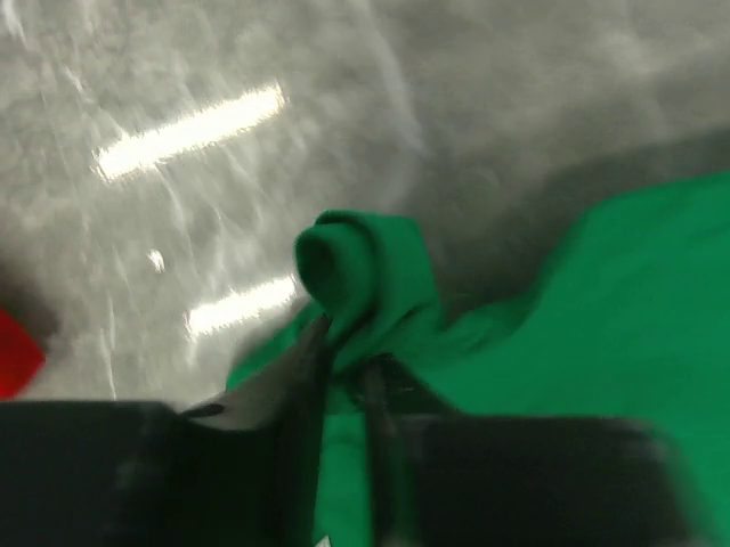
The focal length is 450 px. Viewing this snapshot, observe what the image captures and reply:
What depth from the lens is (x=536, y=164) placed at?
232mm

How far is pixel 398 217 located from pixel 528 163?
7.6 cm

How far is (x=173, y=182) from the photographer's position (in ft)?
0.71

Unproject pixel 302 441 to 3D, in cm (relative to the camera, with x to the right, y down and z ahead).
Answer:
(-1.2, 3.3, 8.9)

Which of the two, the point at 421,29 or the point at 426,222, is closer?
the point at 421,29

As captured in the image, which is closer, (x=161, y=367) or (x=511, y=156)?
(x=511, y=156)

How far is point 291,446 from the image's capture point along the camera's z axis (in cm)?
7.6

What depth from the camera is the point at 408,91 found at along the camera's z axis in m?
0.21

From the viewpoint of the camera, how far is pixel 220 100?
8.06 inches

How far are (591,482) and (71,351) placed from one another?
0.916 feet

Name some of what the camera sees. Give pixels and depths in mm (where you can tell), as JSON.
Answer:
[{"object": "red t-shirt", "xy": [17, 353], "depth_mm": 210}, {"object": "green t-shirt", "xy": [639, 296]}]

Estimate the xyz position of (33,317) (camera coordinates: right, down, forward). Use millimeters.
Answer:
(-175, 22, 235)

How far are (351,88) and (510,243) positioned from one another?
0.12 meters

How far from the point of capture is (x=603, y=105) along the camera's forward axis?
0.22m

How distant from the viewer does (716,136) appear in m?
0.24

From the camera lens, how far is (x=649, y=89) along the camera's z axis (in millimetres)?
223

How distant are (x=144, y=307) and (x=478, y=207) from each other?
0.614ft
